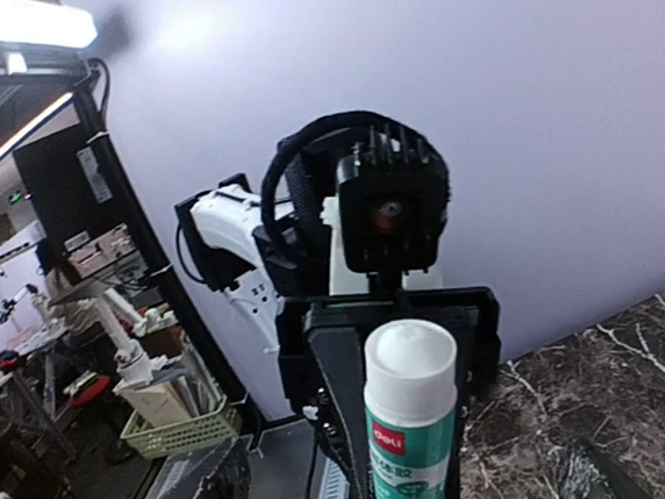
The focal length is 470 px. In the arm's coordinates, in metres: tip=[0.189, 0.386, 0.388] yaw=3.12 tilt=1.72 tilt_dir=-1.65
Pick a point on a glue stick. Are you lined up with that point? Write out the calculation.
Glue stick: pixel (411, 443)
Where the gripper would land, going straight down: below the picture
Gap right in the picture ≈ 0.000 m
Gap up in the picture ≈ 0.013 m
Picture right, in the arm's axes = (cos(yaw), sin(yaw)) = (cos(3.12), sin(3.12)) = (-1.000, 0.022)
Picture up, in the arm's axes = (-sin(yaw), cos(yaw)) = (-0.022, -1.000)
Move = gap right * picture right + gap up * picture up = 0.000 * (-1.000, 0.022) + 0.013 * (-0.022, -1.000) = (0.000, -0.013) m
New position = tip + move = (0.189, 0.386) + (0.000, -0.013) = (0.189, 0.373) m
Length of the move = sqrt(0.000^2 + (-0.013)^2) = 0.013 m
Lined up (within 0.02 m)? 0.013 < 0.02, so yes
